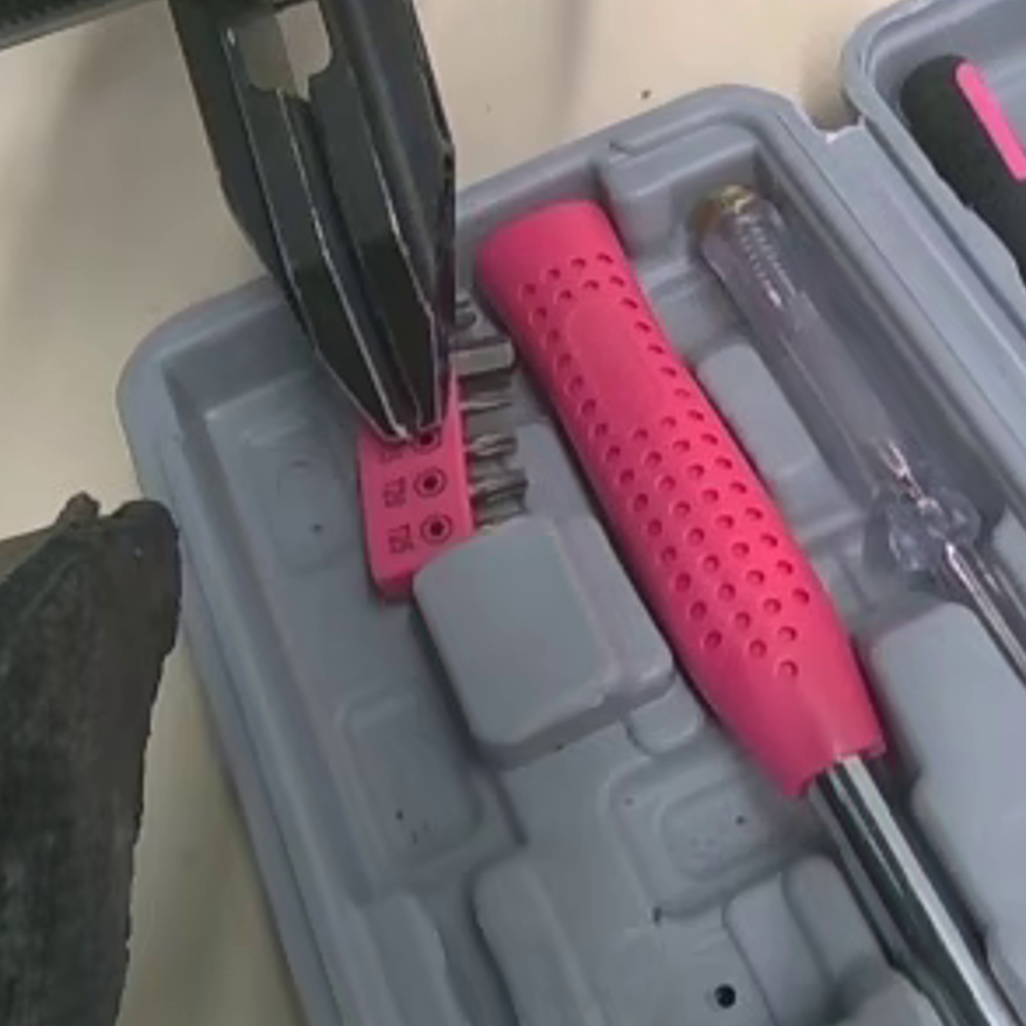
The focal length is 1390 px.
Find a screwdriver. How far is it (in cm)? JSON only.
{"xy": [737, 597], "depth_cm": 18.3}
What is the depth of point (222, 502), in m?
0.208
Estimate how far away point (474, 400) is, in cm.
21.3
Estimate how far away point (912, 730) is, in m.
0.177
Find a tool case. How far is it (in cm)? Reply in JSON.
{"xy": [611, 1017], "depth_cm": 16.6}
